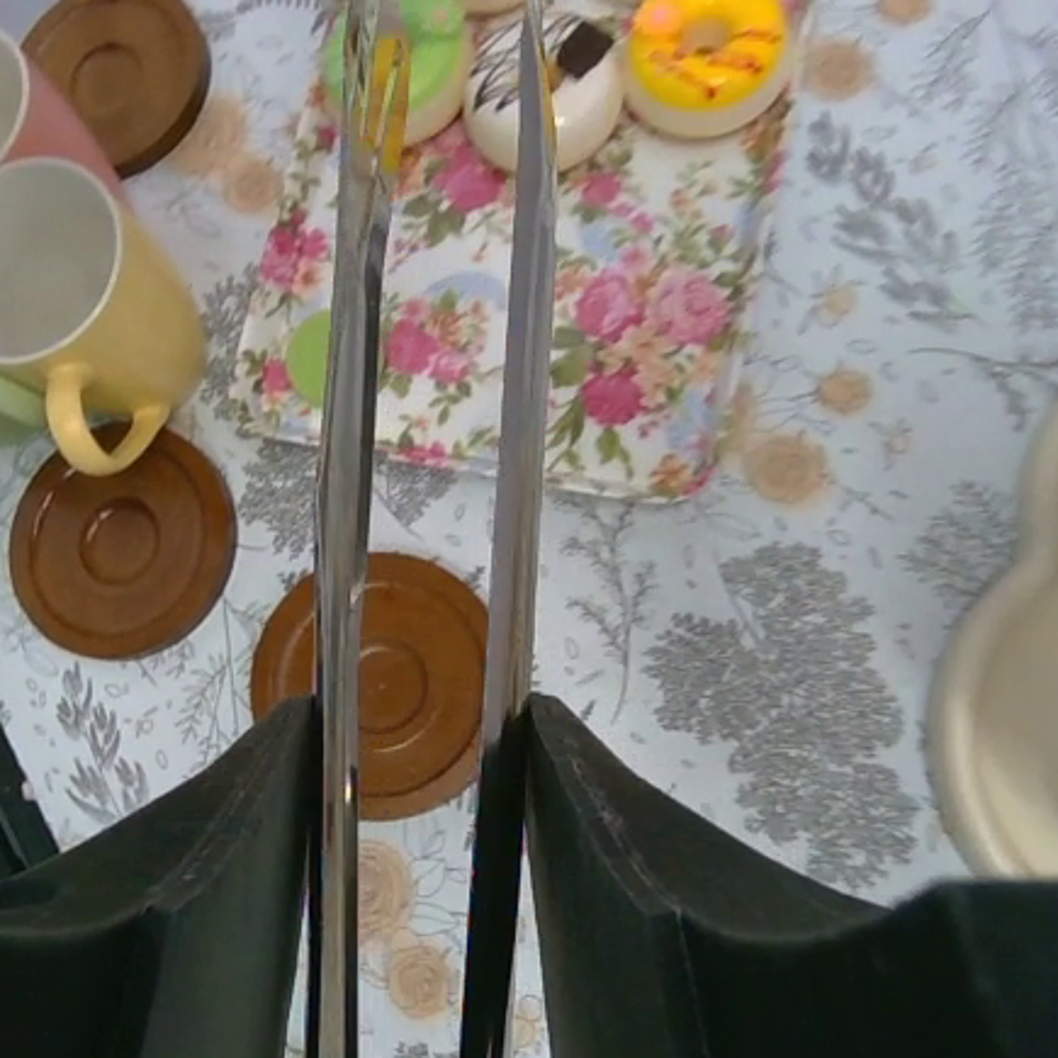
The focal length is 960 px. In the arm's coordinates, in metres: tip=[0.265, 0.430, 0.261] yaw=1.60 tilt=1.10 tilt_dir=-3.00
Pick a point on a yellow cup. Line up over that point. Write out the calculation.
Yellow cup: pixel (52, 285)
Spot straight below the gripper: (565, 769)
Gap right in the image: about -0.185 m
Gap up in the image: about 0.183 m
Image right, in the arm's axes = (cos(yaw), sin(yaw)) = (cos(1.60), sin(1.60)) = (-0.029, 1.000)
Image up, in the arm's axes = (-sin(yaw), cos(yaw)) = (-1.000, -0.029)
Move = gap right * image right + gap up * image up = -0.185 * (-0.029, 1.000) + 0.183 * (-1.000, -0.029) = (-0.178, -0.190) m
Target = tip + move = (0.265, 0.430) + (-0.178, -0.190) = (0.087, 0.240) m
Distance to move = sqrt((-0.178)^2 + (-0.190)^2) = 0.260 m
Already lined up (within 0.02 m)? 0.260 >= 0.02, so no
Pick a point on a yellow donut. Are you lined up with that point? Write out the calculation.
Yellow donut: pixel (706, 59)
Spot straight below the gripper: (565, 769)
Gap right in the image: about 0.069 m
Gap up in the image: about 0.276 m
Image right, in the arm's axes = (cos(yaw), sin(yaw)) = (cos(1.60), sin(1.60)) = (-0.029, 1.000)
Image up, in the arm's axes = (-sin(yaw), cos(yaw)) = (-1.000, -0.029)
Move = gap right * image right + gap up * image up = 0.069 * (-0.029, 1.000) + 0.276 * (-1.000, -0.029) = (-0.278, 0.061) m
Target = tip + move = (0.265, 0.430) + (-0.278, 0.061) = (-0.013, 0.491) m
Distance to move = sqrt((-0.278)^2 + 0.061^2) = 0.285 m
Lined up (within 0.02 m)? 0.285 >= 0.02, so no
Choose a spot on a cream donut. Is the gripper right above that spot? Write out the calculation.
Cream donut: pixel (582, 62)
Spot straight below the gripper: (565, 769)
Gap right in the image: about 0.020 m
Gap up in the image: about 0.283 m
Image right, in the arm's axes = (cos(yaw), sin(yaw)) = (cos(1.60), sin(1.60)) = (-0.029, 1.000)
Image up, in the arm's axes = (-sin(yaw), cos(yaw)) = (-1.000, -0.029)
Move = gap right * image right + gap up * image up = 0.020 * (-0.029, 1.000) + 0.283 * (-1.000, -0.029) = (-0.284, 0.012) m
Target = tip + move = (0.265, 0.430) + (-0.284, 0.012) = (-0.019, 0.442) m
Distance to move = sqrt((-0.284)^2 + 0.012^2) = 0.284 m
Lined up (within 0.02 m)? 0.284 >= 0.02, so no
